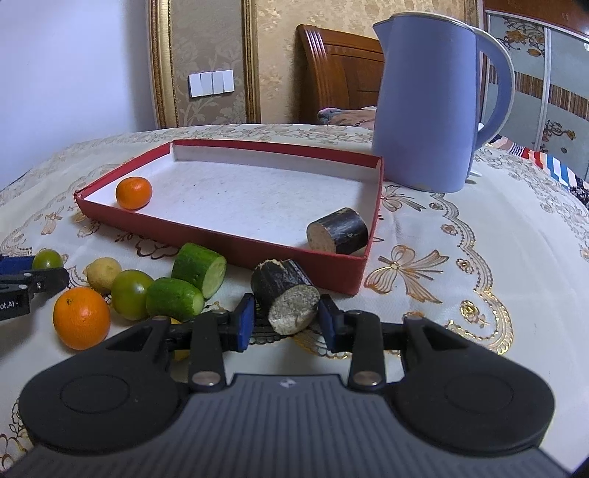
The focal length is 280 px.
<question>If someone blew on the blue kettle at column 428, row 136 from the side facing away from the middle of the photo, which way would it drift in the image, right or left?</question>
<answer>Left</answer>
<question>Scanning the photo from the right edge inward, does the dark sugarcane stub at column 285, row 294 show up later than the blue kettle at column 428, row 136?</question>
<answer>Yes</answer>
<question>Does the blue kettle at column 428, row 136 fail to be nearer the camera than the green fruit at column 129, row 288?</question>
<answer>Yes</answer>
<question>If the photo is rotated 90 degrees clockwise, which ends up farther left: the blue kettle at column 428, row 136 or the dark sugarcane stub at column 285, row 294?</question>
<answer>The dark sugarcane stub</answer>
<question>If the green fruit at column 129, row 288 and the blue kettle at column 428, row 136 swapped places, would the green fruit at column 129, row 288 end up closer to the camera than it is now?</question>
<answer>No</answer>
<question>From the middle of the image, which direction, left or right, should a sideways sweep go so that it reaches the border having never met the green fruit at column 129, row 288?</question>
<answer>Right</answer>
